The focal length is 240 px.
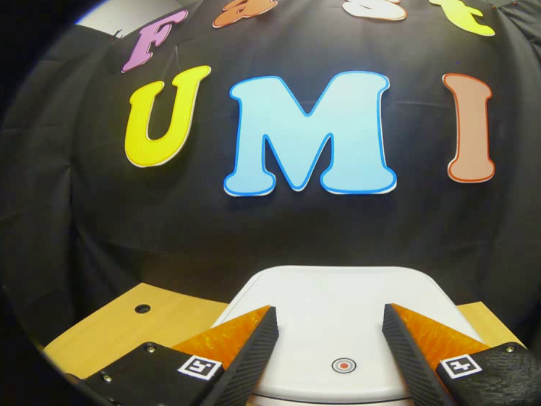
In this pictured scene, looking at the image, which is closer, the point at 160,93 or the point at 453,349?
the point at 453,349

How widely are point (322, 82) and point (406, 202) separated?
32.5cm

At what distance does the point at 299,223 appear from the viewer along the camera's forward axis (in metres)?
0.453

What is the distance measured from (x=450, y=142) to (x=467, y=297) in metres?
0.472

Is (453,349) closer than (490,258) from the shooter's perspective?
Yes

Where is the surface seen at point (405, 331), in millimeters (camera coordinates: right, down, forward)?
(67, 79, 89)

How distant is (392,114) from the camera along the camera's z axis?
36.3cm

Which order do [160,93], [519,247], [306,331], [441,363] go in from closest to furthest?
[441,363] → [306,331] → [519,247] → [160,93]

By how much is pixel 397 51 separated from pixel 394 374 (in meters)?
0.601

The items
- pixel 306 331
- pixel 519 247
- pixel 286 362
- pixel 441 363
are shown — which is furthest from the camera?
pixel 519 247

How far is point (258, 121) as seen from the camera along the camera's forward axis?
43.9cm

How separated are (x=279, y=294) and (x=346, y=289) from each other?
6.7cm

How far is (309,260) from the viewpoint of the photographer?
0.468 m

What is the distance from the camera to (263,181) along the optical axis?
1.468 feet

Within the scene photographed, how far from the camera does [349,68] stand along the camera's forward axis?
0.383 metres

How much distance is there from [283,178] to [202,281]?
15.48 inches

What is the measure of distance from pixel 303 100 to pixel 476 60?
18.36 inches

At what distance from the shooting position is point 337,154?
0.394 metres

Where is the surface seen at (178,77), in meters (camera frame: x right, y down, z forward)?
(-0.281, -0.378, 0.509)

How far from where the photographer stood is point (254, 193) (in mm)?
458

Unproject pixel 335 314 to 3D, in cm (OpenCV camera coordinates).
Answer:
(4.9, 10.6, 16.6)

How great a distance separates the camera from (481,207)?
1.154ft
